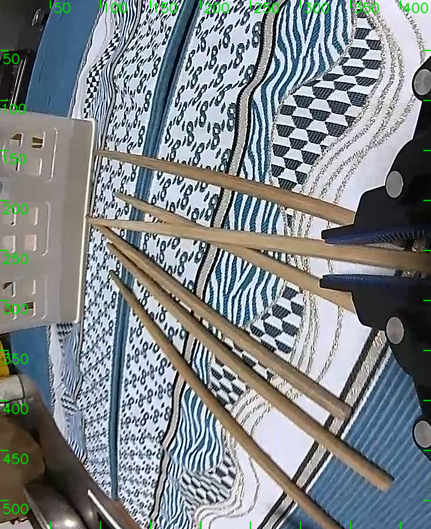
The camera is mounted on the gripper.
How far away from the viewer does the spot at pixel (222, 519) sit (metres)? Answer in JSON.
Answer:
{"estimate_m": 0.201}
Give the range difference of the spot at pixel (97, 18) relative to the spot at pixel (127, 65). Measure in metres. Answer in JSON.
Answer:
{"estimate_m": 0.052}
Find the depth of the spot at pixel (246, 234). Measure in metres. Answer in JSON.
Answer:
{"estimate_m": 0.162}
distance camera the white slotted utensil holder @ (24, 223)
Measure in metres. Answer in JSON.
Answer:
{"estimate_m": 0.238}
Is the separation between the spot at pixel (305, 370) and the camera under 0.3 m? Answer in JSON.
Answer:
{"estimate": true}
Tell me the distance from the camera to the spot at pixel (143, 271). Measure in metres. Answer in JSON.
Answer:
{"estimate_m": 0.223}
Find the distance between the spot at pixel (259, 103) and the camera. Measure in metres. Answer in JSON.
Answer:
{"estimate_m": 0.152}
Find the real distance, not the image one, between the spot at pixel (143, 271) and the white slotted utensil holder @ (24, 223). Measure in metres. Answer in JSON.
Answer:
{"estimate_m": 0.114}
